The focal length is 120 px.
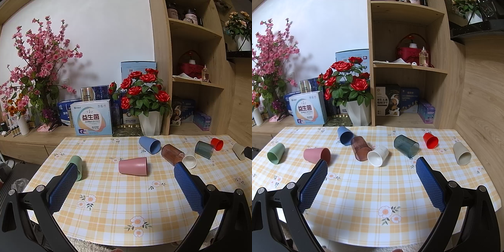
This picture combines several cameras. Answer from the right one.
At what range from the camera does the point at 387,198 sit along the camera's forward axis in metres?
0.314

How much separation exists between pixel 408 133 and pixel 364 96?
30.6cm

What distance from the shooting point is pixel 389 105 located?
2.789 feet

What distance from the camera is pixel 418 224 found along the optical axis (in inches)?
8.93

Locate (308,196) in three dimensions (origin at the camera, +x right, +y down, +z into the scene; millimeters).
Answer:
(-50, 52, 65)

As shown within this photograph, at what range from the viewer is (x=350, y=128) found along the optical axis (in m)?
0.685

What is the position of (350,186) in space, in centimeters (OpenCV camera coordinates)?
(-8.6, 19.9, 34.8)

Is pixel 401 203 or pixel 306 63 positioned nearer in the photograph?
pixel 401 203

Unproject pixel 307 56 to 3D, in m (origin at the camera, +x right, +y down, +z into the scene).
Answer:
(-0.615, -0.625, 0.801)

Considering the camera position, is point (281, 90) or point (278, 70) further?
point (281, 90)

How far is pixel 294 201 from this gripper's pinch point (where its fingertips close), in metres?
0.090

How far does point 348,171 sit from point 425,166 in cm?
37.2

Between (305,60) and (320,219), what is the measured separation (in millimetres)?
1153

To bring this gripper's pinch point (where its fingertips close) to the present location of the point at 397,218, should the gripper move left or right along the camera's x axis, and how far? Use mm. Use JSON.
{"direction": "right", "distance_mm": 65}

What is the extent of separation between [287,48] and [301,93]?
473mm

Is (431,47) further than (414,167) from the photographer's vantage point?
Yes

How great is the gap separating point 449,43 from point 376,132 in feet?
2.185

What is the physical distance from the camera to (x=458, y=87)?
557 millimetres

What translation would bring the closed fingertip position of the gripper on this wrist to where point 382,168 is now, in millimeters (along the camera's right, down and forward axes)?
(23, 118, 298)

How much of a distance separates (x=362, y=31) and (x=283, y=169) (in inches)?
40.96

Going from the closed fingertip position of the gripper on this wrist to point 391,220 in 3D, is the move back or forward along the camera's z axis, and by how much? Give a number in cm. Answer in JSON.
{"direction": "forward", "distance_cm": 11.8}

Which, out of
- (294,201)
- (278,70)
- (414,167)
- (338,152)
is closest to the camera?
(294,201)

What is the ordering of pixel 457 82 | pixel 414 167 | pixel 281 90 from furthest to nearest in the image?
1. pixel 281 90
2. pixel 457 82
3. pixel 414 167

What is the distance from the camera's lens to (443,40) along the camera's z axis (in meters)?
0.475

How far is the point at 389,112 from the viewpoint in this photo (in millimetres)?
875

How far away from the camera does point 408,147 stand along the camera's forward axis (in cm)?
44.4

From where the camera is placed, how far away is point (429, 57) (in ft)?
2.259
